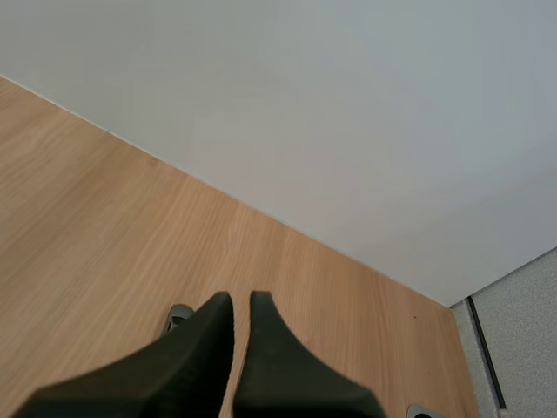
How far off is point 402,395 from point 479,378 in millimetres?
164

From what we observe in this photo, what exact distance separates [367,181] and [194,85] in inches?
9.65

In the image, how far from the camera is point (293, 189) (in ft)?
1.55

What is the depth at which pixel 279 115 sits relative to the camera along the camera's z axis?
15.68 inches

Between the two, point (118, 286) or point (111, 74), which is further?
point (111, 74)

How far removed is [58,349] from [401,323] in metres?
0.44

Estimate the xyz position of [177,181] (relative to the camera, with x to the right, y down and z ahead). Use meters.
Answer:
(-0.143, -0.043, 0.464)

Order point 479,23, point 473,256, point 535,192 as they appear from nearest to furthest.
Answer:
point 479,23, point 535,192, point 473,256

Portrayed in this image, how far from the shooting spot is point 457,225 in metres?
0.47

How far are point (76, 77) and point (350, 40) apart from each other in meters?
0.33

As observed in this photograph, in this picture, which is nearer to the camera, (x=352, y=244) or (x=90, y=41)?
(x=90, y=41)

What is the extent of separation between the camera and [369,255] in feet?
1.76

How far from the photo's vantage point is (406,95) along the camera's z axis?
35.8cm

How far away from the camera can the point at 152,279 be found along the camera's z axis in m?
0.36

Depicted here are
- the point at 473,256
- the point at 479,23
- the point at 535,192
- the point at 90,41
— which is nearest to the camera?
the point at 479,23

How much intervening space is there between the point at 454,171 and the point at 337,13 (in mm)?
231

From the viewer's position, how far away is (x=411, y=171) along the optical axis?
42.0cm

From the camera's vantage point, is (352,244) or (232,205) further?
(352,244)

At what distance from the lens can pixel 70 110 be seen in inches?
17.55

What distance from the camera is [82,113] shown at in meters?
0.45

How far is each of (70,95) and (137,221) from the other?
0.641ft

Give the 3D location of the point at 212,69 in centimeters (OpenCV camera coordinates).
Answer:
(-7.6, -16.0, 37.5)

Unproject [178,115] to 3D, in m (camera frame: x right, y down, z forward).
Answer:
(-0.128, -0.122, 0.422)
